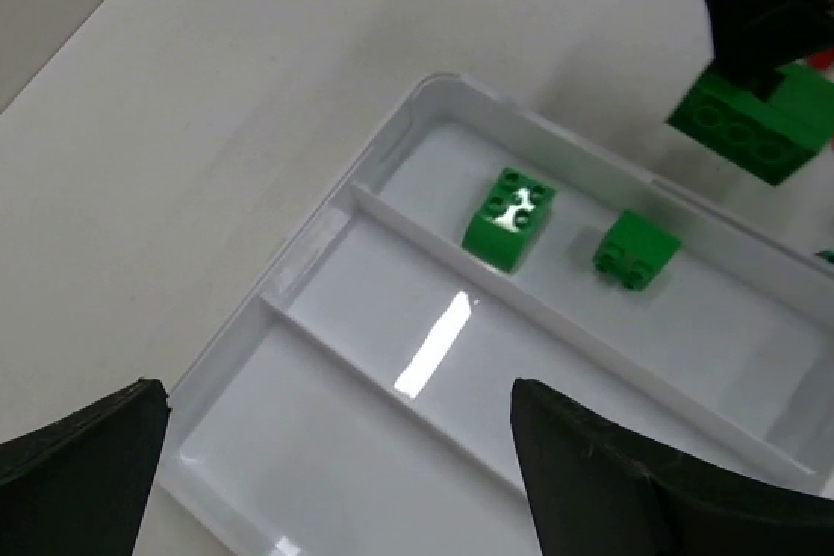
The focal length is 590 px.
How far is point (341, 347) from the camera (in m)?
0.336
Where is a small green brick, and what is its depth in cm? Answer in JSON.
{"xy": [509, 220], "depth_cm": 31.6}
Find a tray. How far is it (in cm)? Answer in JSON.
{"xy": [341, 447], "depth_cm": 31.9}
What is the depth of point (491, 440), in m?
0.307
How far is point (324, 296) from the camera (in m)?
0.346
